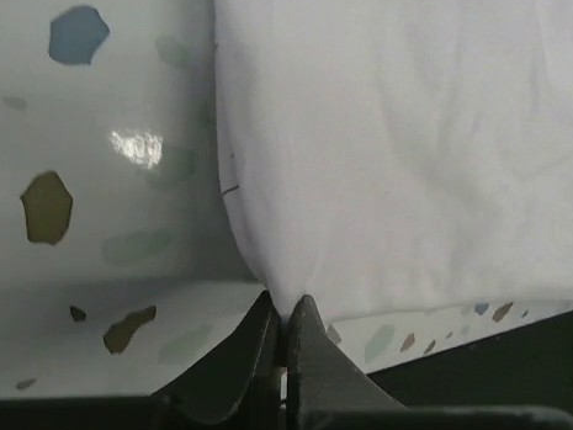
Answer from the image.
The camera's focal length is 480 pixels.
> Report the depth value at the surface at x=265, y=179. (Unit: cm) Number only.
13.1
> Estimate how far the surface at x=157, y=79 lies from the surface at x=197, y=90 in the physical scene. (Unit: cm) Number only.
1.2
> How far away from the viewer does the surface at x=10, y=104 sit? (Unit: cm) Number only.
11.9
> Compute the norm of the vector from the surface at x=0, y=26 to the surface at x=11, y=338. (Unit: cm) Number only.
8.2
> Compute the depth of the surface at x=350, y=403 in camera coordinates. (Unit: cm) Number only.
6.9
